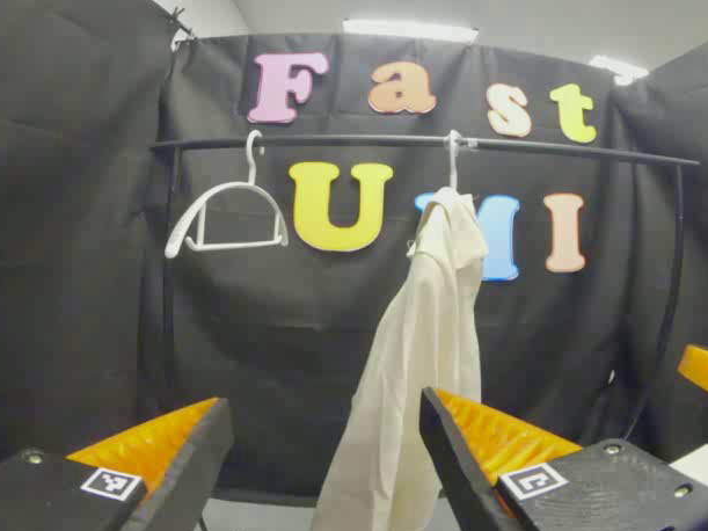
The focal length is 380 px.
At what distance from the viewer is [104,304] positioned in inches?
36.92

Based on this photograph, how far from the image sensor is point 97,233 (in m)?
0.91

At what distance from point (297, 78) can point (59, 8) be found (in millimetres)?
892

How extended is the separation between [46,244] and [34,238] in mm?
47

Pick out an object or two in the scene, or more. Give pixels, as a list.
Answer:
- empty hanger (227,218)

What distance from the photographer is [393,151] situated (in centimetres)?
116.7

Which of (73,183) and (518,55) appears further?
(518,55)

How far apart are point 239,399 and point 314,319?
409 mm

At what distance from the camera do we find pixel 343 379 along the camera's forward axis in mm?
1148

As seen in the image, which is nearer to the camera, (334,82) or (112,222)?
(112,222)

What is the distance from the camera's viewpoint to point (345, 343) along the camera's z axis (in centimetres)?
114.8

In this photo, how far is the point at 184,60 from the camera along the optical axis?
3.637ft

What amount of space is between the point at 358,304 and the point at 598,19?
305.1 cm

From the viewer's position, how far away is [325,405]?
3.760 ft

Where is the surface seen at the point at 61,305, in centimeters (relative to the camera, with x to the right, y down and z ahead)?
(-78.9, 16.1, 78.3)

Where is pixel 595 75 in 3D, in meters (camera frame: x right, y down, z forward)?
(1.031, -0.820, 1.094)

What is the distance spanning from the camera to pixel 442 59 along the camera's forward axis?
46.61 inches

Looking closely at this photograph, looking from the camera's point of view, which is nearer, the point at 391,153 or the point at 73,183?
the point at 73,183
